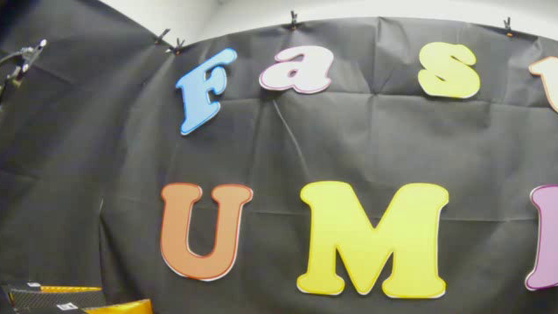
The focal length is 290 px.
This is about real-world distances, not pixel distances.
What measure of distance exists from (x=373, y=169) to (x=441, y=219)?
203mm

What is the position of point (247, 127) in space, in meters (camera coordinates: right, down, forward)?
(-0.087, -0.093, 0.761)

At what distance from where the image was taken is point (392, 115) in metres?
0.666

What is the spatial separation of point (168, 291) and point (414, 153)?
78.2 cm

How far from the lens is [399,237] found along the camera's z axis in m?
0.527

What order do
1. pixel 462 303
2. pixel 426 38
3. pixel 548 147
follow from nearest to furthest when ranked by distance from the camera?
pixel 462 303, pixel 548 147, pixel 426 38

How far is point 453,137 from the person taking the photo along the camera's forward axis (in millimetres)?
594

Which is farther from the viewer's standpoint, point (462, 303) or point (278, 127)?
point (278, 127)

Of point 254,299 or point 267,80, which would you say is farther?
point 267,80

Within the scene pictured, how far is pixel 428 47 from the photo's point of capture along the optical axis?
73.6 cm

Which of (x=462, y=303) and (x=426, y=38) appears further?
(x=426, y=38)

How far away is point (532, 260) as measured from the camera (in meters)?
0.401

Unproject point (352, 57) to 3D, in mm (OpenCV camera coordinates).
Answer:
(195, -352, 789)

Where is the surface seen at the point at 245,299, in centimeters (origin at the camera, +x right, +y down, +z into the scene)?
(-10.4, 37.7, 59.7)

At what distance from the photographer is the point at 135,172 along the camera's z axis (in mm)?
781

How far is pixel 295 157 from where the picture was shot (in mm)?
681

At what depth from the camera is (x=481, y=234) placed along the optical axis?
0.470m

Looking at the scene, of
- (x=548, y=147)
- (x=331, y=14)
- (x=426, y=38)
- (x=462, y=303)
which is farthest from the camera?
(x=331, y=14)

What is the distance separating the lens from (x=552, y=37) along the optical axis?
627 millimetres

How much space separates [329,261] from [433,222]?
250 mm

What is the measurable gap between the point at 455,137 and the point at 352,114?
27.1 centimetres

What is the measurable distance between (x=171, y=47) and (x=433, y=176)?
3.313ft

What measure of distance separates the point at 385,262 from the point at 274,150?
0.403 meters
